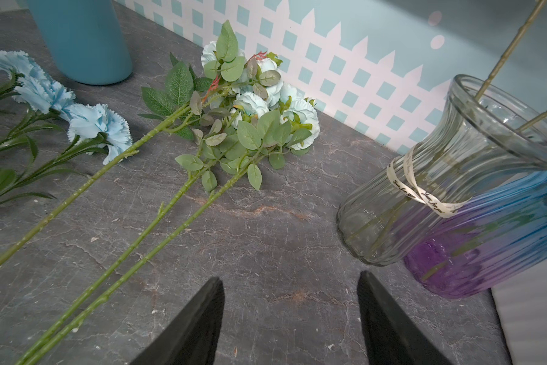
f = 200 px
Query: Spin the picture half a turn in its own plane. Which side of the teal vase seen at [77, 26] is the cream ribbon seen at [446, 209] on then, right or left?
Result: Left.
Query: After rotating the image 180 degrees, is the cream ribbon seen at [446, 209] on the left or right of the teal vase seen at [77, 26]?
Result: Left.
